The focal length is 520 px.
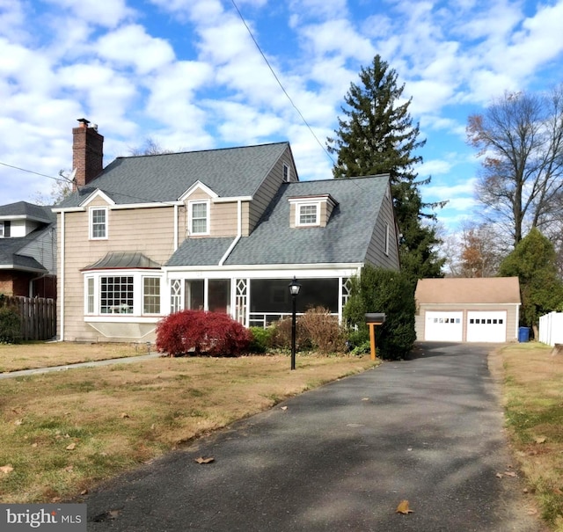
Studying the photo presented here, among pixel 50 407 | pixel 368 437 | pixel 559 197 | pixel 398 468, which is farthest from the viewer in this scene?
pixel 559 197

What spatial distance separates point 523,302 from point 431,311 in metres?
6.68

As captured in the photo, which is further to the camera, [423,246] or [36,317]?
[423,246]

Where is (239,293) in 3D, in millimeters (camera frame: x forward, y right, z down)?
(19781, -1599, 1044)

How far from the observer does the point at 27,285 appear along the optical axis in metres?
25.0

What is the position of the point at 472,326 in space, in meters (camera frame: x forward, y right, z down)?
(33.00, 12.21, 3.87)

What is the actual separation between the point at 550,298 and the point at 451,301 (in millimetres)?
6629

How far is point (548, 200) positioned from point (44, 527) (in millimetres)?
42498

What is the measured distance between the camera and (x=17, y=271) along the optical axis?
24.2 m

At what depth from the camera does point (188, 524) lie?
12.5 feet

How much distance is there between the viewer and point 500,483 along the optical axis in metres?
4.69

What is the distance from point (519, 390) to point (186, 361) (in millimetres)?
8507

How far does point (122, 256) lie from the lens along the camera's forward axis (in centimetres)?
2169

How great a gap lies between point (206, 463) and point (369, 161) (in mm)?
40600

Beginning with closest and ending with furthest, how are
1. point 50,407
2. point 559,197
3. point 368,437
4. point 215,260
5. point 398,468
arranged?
1. point 398,468
2. point 368,437
3. point 50,407
4. point 215,260
5. point 559,197

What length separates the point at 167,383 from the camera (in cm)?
995

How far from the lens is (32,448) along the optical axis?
5516 millimetres

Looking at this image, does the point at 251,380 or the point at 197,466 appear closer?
the point at 197,466

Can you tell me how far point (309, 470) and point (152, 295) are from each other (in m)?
16.9

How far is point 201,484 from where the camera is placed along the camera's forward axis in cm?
462

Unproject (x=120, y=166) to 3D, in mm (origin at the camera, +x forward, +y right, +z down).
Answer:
(25203, -7827, -4846)

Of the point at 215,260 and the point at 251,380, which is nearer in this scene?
the point at 251,380

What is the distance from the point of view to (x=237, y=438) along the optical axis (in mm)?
6188
